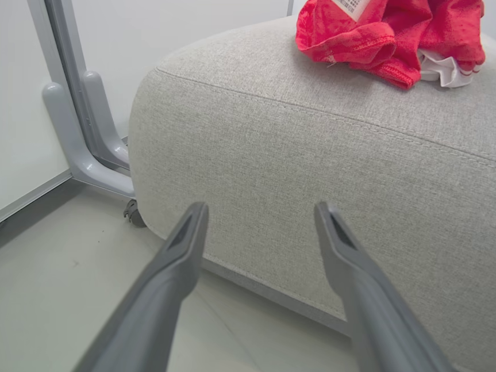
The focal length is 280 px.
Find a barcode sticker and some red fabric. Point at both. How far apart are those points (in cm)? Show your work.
Barcode sticker: at (353, 8), depth: about 21.9 cm
Red fabric: at (409, 22), depth: about 23.1 cm
Gap across the image: about 5.1 cm
Depth gap = 23.1 - 21.9 = 1.2 cm
Straight-line distance = sqrt(gap across the image^2 + depth gap^2) = sqrt(5.1^2 + 1.2^2) = 5.2 cm
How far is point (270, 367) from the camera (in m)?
0.38
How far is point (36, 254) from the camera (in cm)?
47.1
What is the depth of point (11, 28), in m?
0.38
